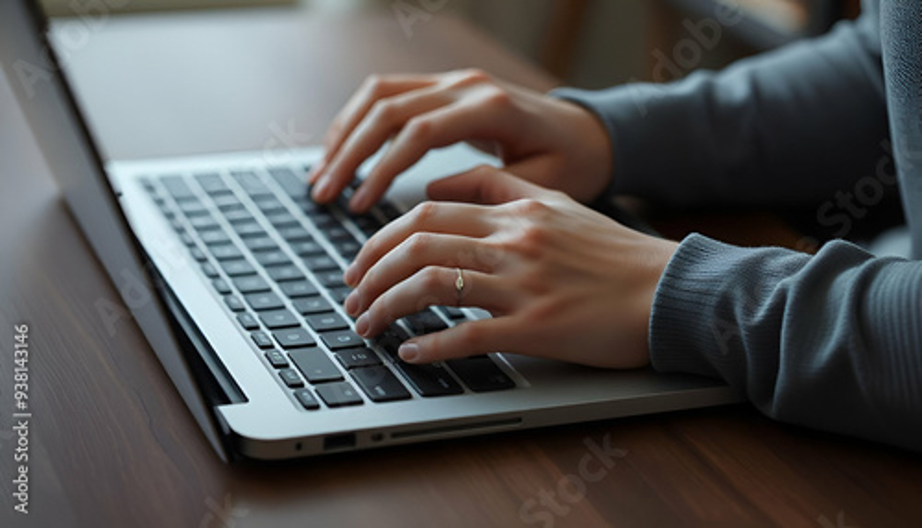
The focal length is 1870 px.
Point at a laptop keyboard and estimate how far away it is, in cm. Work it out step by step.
Location: (305, 288)
Endpoints: (157, 178), (445, 396)
Span in the image = √((445 - 157)² + (396 - 178)²) = 361 px
Actual span ≈ 19.0 cm
Distance from the camera = focal length × actual span / span in the image = 1870 × 19.0 / 361 = 98.4 cm
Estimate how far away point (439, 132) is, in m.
1.078
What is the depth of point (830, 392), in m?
0.870
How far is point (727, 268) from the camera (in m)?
0.909
